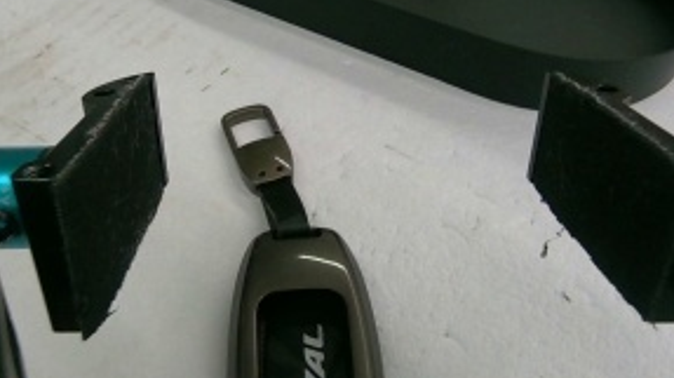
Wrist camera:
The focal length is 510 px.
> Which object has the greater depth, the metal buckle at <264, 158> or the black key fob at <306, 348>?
metal buckle
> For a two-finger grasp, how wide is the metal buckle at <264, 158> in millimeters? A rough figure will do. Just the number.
20
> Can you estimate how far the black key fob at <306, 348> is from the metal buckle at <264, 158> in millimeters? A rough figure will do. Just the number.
71
